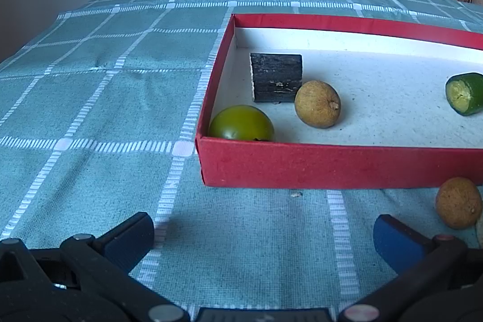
What would you say the width of the small brown fruit @ (317, 104) is? [cm] Leave out the unit. Answer: 2.9
How far from the camera would you say the green fruit @ (237, 122) is? [cm] Leave out the unit. Answer: 16.8
